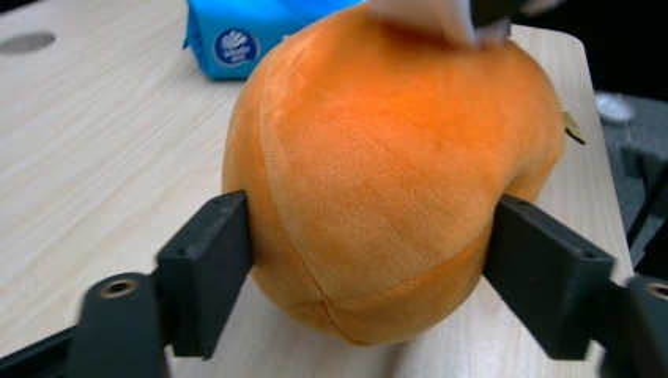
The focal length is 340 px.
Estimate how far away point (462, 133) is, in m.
0.076
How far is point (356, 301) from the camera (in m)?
0.078
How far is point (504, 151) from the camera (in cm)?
7.8
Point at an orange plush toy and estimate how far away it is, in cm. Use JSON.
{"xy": [396, 126], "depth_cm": 7.5}
